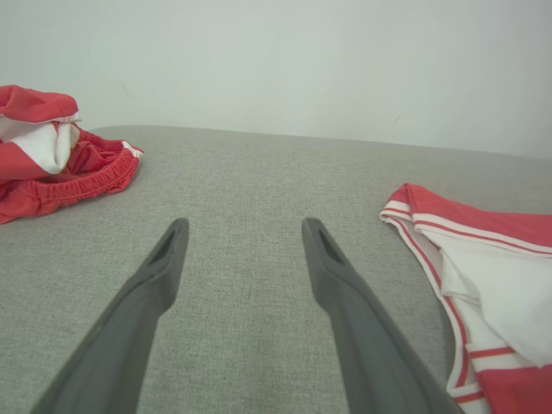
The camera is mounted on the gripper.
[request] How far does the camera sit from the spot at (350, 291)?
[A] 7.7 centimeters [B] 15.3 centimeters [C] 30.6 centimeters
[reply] [A]
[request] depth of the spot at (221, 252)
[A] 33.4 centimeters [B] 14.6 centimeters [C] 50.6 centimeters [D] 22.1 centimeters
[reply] [D]
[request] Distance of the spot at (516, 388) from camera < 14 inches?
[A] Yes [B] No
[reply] [A]
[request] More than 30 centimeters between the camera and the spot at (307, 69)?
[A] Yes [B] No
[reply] [A]
